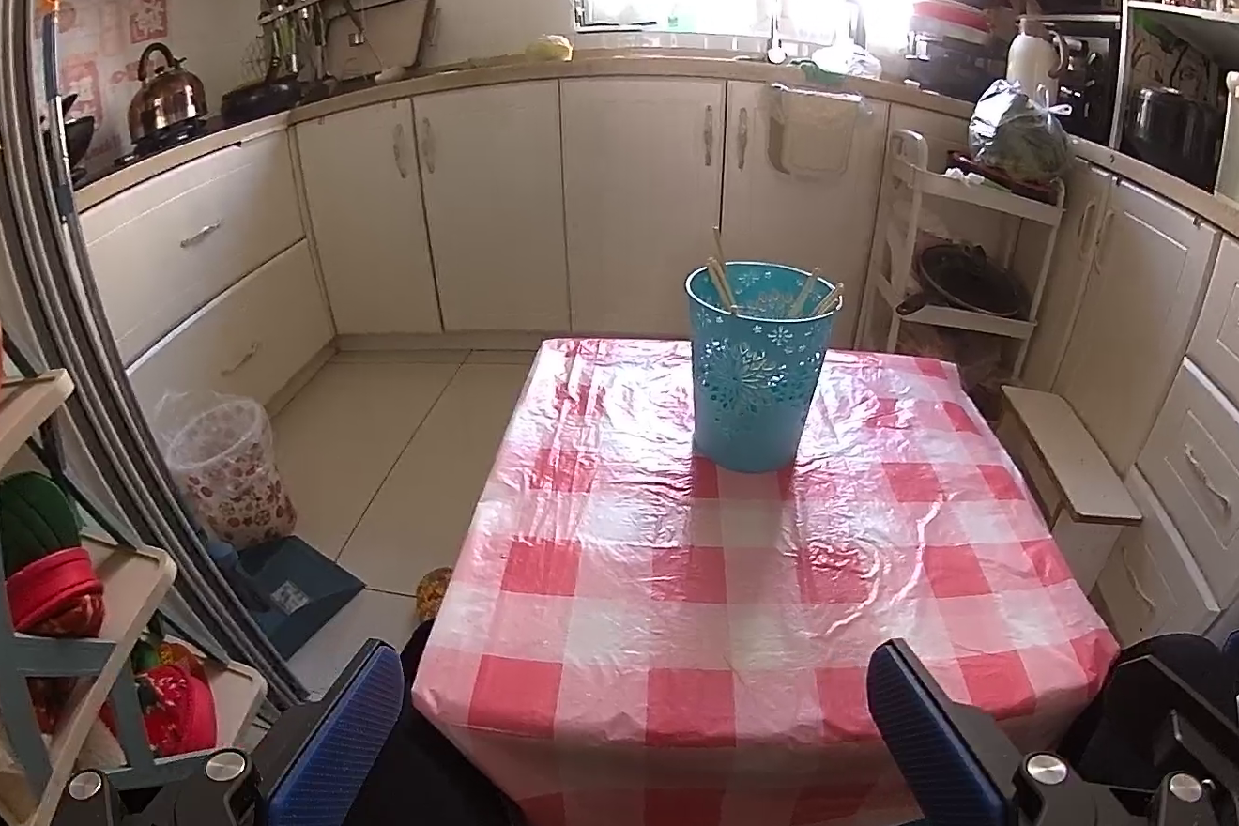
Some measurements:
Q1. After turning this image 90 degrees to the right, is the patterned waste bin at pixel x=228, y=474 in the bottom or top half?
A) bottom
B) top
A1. B

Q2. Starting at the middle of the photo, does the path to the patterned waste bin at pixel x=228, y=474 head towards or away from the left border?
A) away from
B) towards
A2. B

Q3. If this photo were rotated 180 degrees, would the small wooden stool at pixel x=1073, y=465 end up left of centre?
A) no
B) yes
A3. B

